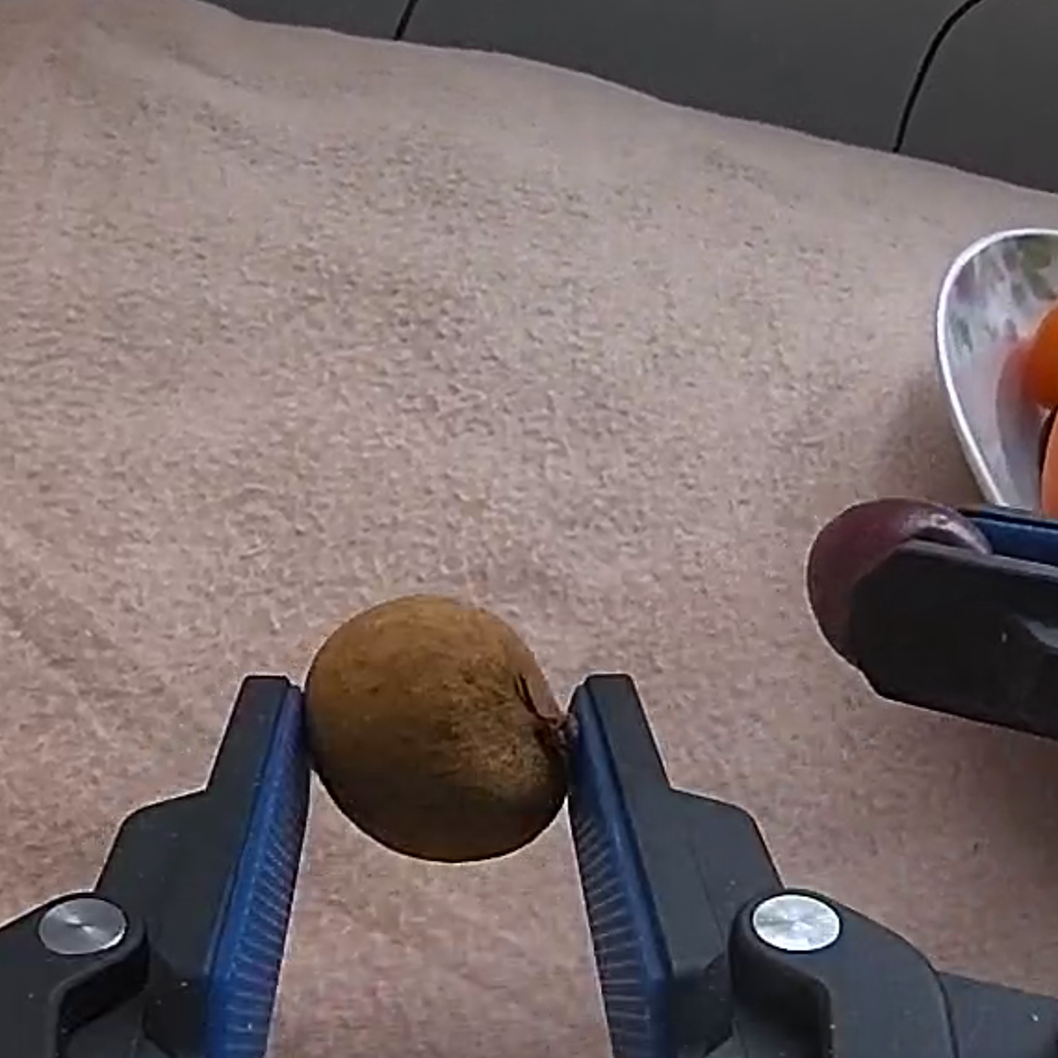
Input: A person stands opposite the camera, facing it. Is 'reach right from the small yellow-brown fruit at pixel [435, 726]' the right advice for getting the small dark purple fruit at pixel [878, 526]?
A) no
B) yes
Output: A
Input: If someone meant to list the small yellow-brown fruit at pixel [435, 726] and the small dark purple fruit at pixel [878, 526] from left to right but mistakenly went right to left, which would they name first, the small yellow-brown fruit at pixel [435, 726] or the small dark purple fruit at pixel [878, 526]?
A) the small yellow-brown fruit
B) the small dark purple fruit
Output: B
